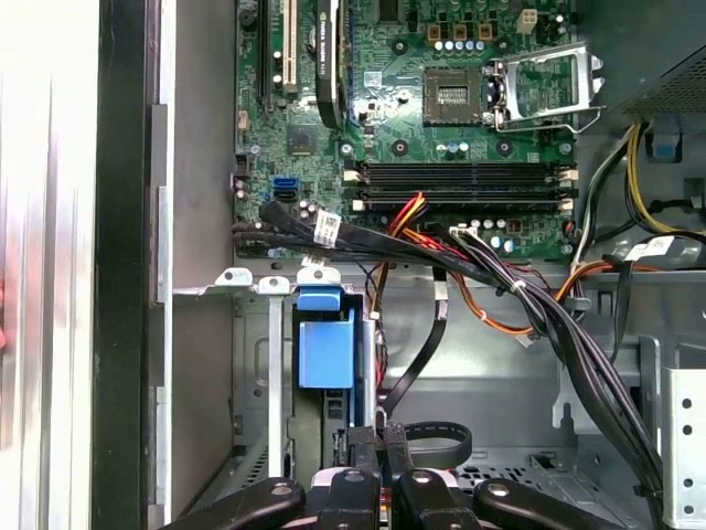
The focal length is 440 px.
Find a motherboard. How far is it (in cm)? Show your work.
Position in the image: (366, 98)
Endpoints: (235, 129), (565, 129)
Apparent span = 565 - 235 = 330 px
Actual span ~ 23.5 cm
Distance = focal length * actual span / apparent span = 440 * 23.5 / 330 = 31.3 cm
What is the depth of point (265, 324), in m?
0.328
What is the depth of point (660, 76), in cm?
23.2
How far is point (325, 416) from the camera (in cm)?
17.8
